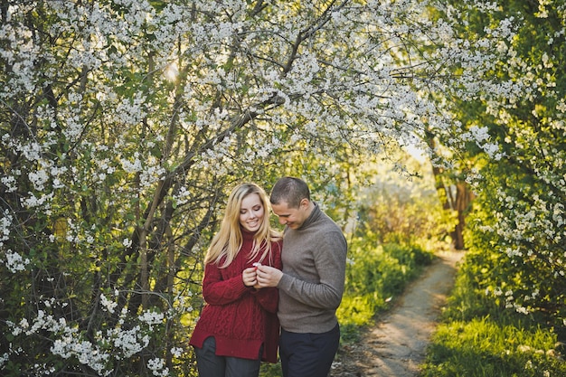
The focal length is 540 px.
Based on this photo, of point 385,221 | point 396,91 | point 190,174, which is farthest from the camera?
point 385,221

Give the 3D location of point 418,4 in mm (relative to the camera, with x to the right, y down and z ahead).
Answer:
(1123, -1532, 4484)

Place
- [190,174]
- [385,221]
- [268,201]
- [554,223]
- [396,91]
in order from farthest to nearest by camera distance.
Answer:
1. [385,221]
2. [554,223]
3. [190,174]
4. [396,91]
5. [268,201]

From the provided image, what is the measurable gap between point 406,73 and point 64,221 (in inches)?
111

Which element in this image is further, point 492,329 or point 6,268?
point 492,329

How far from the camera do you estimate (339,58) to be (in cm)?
428

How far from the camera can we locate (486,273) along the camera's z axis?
6520 mm

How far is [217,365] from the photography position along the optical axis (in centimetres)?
290

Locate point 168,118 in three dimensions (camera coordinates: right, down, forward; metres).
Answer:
(-0.82, -0.50, 3.85)

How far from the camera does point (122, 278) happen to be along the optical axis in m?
4.07

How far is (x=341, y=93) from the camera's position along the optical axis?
3.82 m

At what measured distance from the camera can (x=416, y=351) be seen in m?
5.86

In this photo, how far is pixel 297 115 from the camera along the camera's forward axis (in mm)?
4027

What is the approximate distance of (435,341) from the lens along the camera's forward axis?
603 cm

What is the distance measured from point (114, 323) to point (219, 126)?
175 centimetres

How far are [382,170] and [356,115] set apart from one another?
1222 cm

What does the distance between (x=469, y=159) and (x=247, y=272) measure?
5.07m

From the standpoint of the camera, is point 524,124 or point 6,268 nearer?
point 6,268

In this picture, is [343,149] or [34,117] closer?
[34,117]

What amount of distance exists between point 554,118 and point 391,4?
2281mm

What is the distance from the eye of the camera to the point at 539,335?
552 cm

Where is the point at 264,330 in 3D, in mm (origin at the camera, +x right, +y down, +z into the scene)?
(-102, 780, 2967)

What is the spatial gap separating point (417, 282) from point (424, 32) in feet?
21.7
